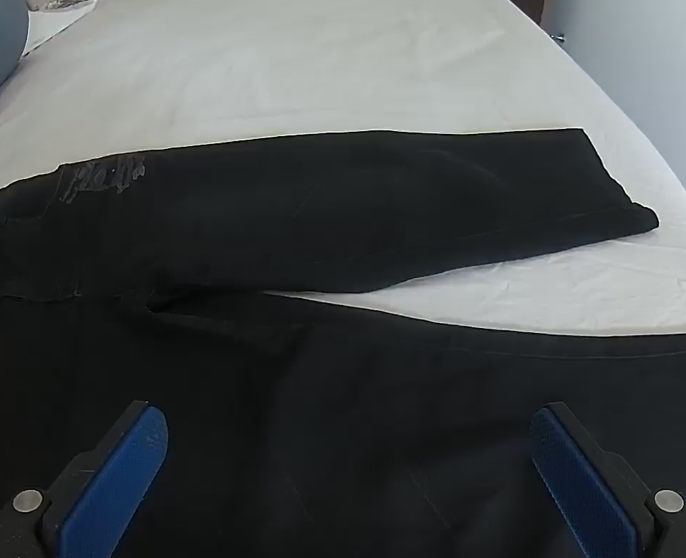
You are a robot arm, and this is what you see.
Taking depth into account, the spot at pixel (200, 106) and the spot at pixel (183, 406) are 549 millimetres apart.
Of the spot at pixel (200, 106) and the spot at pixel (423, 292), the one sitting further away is the spot at pixel (200, 106).
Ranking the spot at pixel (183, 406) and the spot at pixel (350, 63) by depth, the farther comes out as the spot at pixel (350, 63).
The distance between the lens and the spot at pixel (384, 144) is 556 millimetres.
